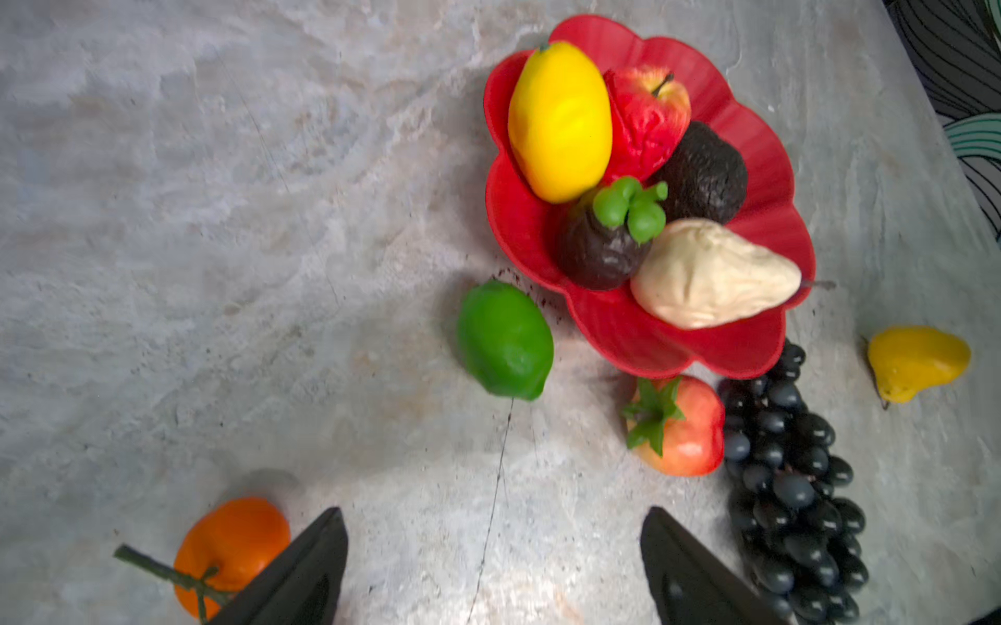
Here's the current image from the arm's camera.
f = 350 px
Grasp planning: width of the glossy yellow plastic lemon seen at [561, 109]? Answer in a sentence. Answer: The breadth of the glossy yellow plastic lemon seen at [561, 109] is about 6.0 cm.
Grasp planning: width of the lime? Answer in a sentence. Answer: The breadth of the lime is about 5.2 cm.
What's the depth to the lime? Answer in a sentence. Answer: In this image, the depth of the lime is roughly 18.1 cm.
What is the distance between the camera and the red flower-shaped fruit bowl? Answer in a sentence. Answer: The distance between the lens and the red flower-shaped fruit bowl is 21.6 cm.
